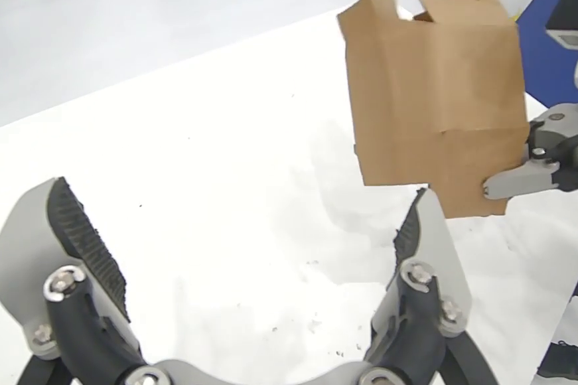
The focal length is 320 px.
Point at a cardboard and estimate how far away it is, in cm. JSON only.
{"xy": [434, 83], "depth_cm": 22.2}
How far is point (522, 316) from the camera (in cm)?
34.8
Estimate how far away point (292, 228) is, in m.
0.365
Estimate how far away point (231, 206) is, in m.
0.366
